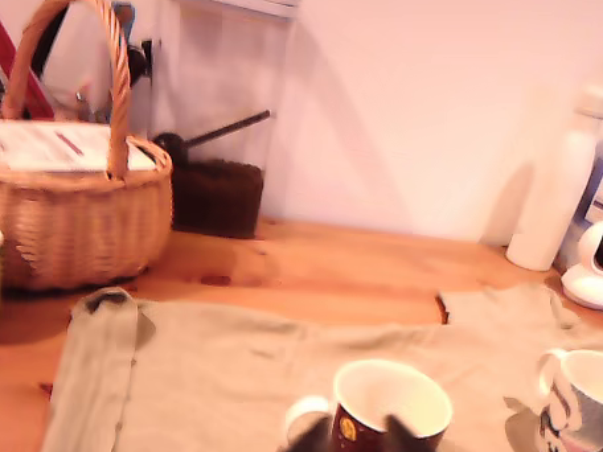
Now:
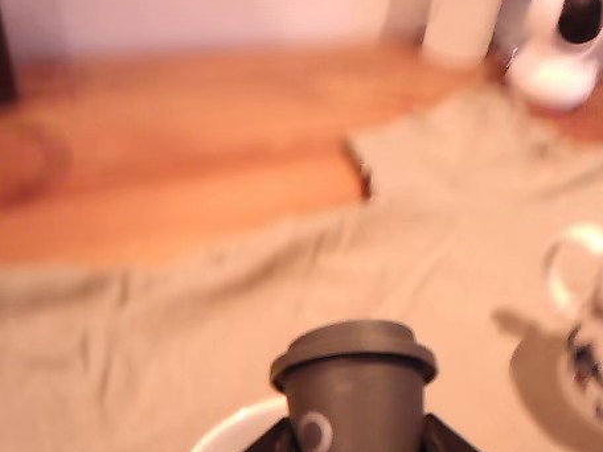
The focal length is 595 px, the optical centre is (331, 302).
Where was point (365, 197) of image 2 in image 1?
[443, 324]
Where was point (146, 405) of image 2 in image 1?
[307, 382]
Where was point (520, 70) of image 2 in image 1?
[567, 278]
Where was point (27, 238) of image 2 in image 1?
[255, 302]
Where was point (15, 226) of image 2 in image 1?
[250, 295]
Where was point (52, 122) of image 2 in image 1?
[270, 251]
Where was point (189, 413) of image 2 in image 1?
[328, 391]
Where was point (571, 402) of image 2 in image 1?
[538, 446]
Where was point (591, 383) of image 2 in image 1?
[546, 431]
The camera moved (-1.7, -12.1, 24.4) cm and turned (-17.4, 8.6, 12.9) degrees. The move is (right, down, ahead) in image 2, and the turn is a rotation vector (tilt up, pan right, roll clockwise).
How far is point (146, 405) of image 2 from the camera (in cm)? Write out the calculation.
Same point in image 1: (307, 382)
Lens distortion: small
Corrected for the turn = (307, 382) rotated by (17.4, -8.6, -12.9) degrees = (214, 215)
Disparity in y = 215 - 405 = -190 px
Pixels from centre = 215 - 302 = -87 px
Depth = (focal length * move down - pixels from centre * move ahead) / disparity = (595 * (-12.1) - (-87) * 24.4) / (-190) = (-7199.5 - (-2122.8)) / (-190) = -5076.7 / (-190) = 26.7 cm
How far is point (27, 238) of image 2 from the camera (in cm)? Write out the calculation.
Same point in image 1: (255, 302)
Lens distortion: small
Corrected for the turn = (255, 302) rotated by (17.4, -8.6, -12.9) degrees = (137, 143)
Disparity in x = 137 - 27 = 110 px
Pixels from centre = 137 - 331 = -194 px
Depth = (focal length * move right - pixels from centre * move ahead) / disparity = (595 * (-1.7) - (-194) * 24.4) / 110 = (-1011.5 - (-4733.6)) / 110 = 3722.1 / 110 = 33.8 cm
